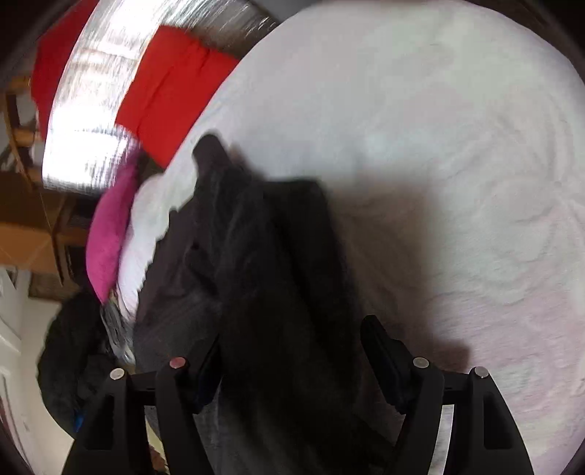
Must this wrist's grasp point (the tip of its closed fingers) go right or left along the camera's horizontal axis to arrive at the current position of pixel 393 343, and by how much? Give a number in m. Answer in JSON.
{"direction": "right", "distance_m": 0.040}

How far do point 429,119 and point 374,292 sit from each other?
0.360ft

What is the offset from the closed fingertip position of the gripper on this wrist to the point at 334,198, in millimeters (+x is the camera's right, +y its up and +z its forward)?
(23, 74, 11)

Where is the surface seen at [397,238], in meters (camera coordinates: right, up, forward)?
(0.053, 0.010, 0.110)

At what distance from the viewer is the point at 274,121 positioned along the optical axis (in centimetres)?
20.0

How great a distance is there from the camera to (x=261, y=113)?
22.0 cm

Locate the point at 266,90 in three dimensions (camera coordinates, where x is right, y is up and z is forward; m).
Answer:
(-0.037, 0.208, 0.225)

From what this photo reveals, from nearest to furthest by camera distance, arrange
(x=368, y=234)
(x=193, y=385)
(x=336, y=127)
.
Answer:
(x=193, y=385), (x=368, y=234), (x=336, y=127)

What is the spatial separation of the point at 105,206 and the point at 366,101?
75.8cm

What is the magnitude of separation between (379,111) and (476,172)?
0.255ft

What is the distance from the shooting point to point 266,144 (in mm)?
202

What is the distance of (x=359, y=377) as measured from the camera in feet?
0.343

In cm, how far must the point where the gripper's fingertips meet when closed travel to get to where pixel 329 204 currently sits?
7.5

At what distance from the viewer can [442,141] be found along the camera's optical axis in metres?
0.094

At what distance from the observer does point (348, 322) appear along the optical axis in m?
0.112

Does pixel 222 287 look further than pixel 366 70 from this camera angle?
No

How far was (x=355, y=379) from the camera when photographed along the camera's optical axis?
103 millimetres

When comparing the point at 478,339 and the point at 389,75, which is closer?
the point at 478,339

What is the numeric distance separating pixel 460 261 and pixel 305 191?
0.329ft

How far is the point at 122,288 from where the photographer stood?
0.608 meters

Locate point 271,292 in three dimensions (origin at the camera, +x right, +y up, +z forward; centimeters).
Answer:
(-1.1, -1.6, 10.0)

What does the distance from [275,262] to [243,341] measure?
0.040 metres

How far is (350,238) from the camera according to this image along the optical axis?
129 mm

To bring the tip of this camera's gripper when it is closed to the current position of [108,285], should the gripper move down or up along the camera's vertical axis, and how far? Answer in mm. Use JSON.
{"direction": "down", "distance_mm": 62}

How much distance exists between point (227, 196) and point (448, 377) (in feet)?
0.495

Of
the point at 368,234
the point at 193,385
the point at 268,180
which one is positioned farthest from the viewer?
the point at 268,180

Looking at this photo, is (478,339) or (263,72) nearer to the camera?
(478,339)
